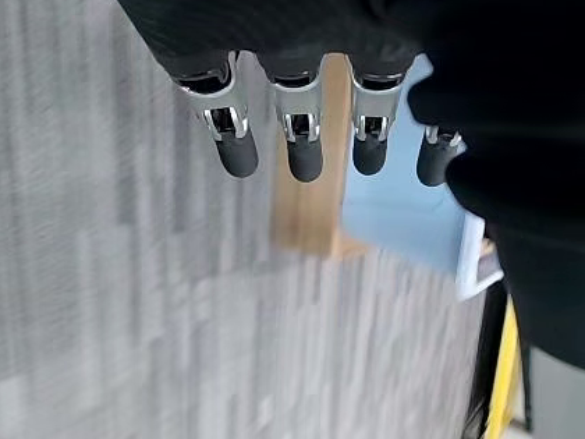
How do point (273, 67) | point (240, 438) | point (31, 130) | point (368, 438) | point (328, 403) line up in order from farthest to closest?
point (368, 438), point (328, 403), point (240, 438), point (31, 130), point (273, 67)

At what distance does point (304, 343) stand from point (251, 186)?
0.412m

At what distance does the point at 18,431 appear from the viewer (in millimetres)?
579

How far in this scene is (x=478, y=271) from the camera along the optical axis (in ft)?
2.095

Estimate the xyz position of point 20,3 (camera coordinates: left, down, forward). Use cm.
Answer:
(28.4, -22.5, 51.2)

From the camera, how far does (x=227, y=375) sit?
0.832 m

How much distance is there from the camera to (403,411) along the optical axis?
4.847 feet

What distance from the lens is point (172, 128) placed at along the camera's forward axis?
2.162 ft

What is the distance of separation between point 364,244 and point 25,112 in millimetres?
533

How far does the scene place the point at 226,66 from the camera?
11.9 centimetres

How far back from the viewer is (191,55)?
0.106 meters

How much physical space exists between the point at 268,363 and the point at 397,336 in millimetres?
569

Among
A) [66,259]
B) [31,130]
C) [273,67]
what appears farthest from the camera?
[66,259]

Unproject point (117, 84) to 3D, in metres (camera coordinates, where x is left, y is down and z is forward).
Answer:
(0.219, -0.169, 0.597)

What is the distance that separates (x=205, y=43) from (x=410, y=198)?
23.66 inches

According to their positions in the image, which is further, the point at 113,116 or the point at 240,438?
the point at 240,438

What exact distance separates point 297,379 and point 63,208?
63.9 cm

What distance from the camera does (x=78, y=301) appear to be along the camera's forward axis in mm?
606

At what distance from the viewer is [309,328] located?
3.240ft

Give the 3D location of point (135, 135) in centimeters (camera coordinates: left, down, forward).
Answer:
(20.9, -11.0, 62.4)

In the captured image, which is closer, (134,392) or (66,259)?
(66,259)

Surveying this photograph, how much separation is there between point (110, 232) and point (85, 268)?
0.058 metres

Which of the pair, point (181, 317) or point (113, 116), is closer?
point (113, 116)
